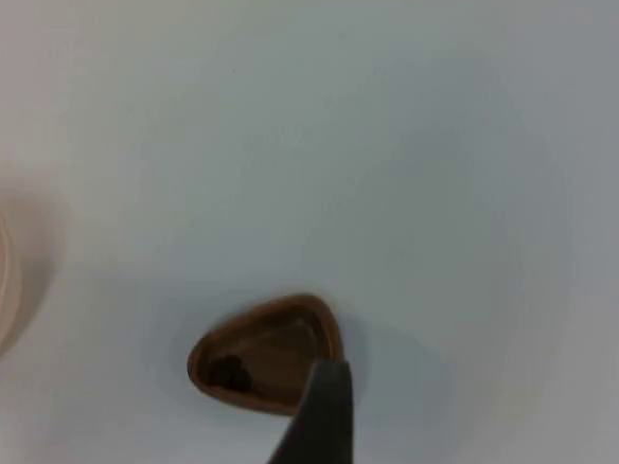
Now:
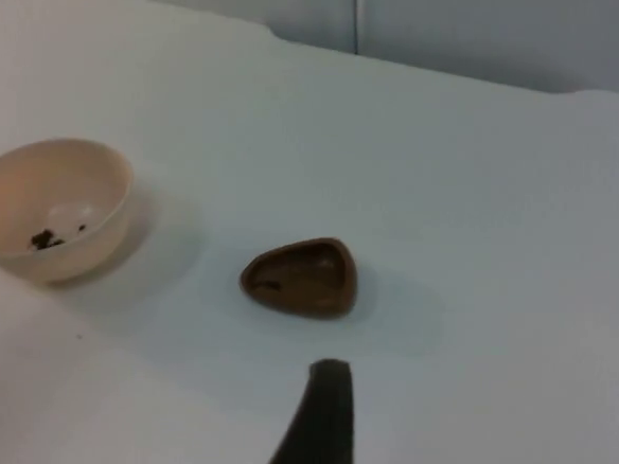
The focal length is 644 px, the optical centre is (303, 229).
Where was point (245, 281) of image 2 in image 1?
[195, 371]
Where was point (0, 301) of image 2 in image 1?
out of view
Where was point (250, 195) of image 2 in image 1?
[184, 199]
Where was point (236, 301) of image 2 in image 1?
[187, 388]
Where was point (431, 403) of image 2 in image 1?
out of view
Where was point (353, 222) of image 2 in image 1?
[327, 240]
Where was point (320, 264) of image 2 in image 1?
[292, 329]
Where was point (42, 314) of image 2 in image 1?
out of view
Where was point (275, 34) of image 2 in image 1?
out of view
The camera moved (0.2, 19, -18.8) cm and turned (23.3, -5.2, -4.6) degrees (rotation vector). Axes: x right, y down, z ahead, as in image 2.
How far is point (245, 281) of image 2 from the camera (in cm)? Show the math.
Match in image 1: (195, 371)
Lens distortion: small
Corrected for the turn = (195, 371) rotated by (-23.3, 5.2, 4.6) degrees = (215, 678)
Shift in y = 678 - 281 = 397 px
Pixels from centre = 678 - 229 = 449 px
Depth = (focal length * move down - pixels from centre * move ahead) / shift = (644 * 19 - 449 * (-18.8)) / 397 = (12236 - (-8441.2)) / 397 = 20677.2 / 397 = 52.1 cm
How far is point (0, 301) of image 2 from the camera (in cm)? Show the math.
Match in image 1: out of view, so can't triangulate
Estimated depth: about 54.2 cm
